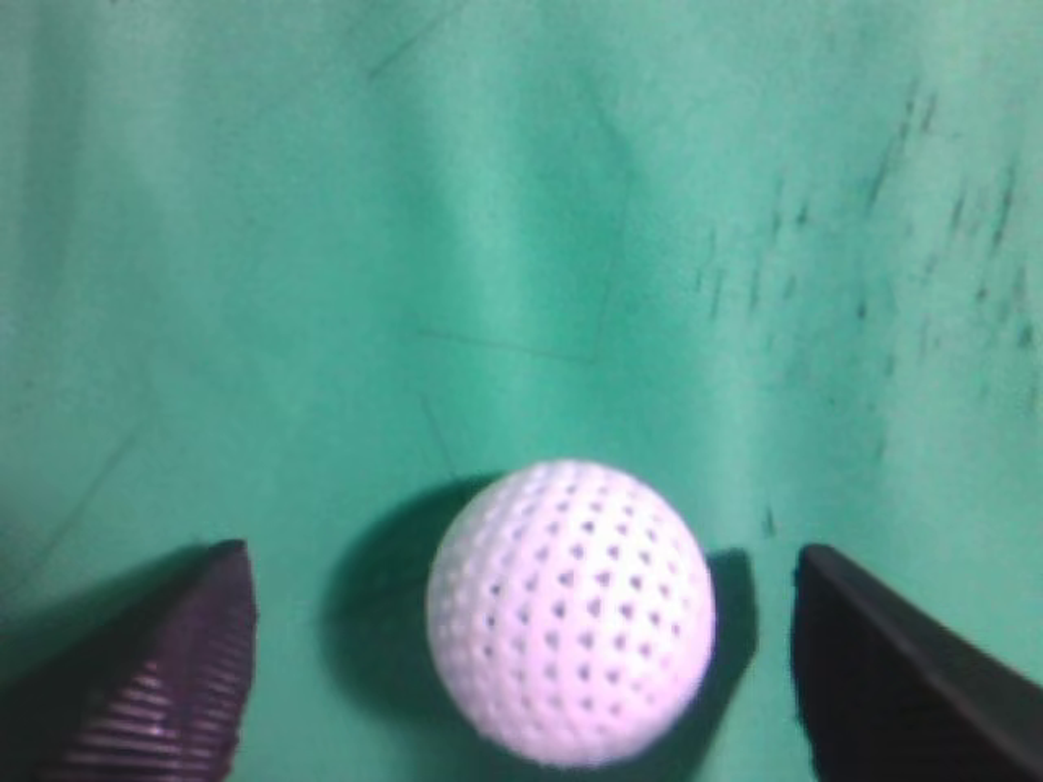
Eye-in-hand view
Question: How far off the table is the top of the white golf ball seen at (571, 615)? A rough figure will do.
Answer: It reaches 0.04m.

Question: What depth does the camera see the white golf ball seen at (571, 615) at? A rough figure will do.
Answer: Somewhere near 0.10m.

